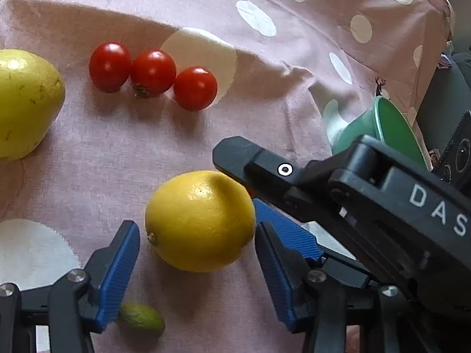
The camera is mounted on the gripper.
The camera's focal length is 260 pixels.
Going by the photo, to move the yellow fruit seen at (199, 217) to where the green bowl seen at (372, 121) is, would you go right or left? right
If the yellow fruit seen at (199, 217) were pushed to the green bowl seen at (372, 121), would it move closer to the viewer or farther from the viewer? farther
Is the width of the yellow fruit seen at (199, 217) over 2 cm? (Y/N) Y
From the yellow fruit seen at (199, 217), which vertical direction in the image leads to the green bowl seen at (372, 121)? Say up or down. up
